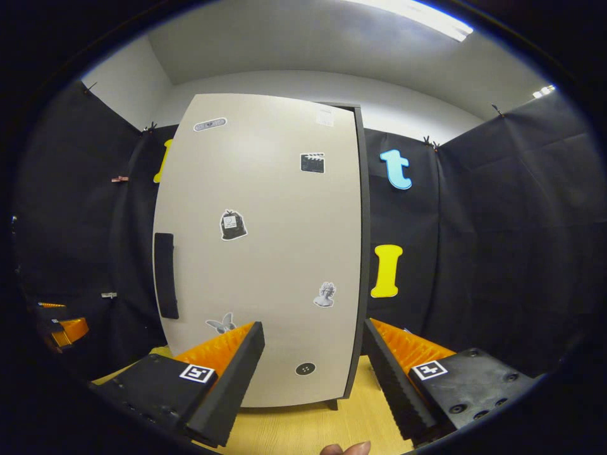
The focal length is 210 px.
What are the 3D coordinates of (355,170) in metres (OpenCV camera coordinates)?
(0.097, -0.123, 0.368)

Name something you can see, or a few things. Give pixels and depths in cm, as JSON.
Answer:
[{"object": "door", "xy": [265, 253], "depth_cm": 30.8}]

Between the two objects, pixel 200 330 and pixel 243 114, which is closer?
pixel 200 330

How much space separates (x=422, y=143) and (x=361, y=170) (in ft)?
3.53

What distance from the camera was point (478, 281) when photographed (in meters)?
0.65

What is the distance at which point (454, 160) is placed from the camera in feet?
2.89

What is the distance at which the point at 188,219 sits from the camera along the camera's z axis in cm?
27.7

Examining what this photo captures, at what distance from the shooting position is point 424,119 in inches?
43.87

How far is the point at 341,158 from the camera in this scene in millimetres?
362

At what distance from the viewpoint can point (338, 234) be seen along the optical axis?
1.135 feet

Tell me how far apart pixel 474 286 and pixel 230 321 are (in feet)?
3.28

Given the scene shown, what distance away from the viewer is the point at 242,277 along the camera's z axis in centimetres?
29.4

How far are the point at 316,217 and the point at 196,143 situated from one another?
254mm

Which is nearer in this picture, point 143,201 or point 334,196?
point 334,196

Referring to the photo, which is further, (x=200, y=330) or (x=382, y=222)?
(x=382, y=222)

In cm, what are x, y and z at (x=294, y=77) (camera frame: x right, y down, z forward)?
(-7.5, -120.4, 107.3)

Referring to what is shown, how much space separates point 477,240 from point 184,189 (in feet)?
3.61

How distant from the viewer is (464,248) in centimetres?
78.8
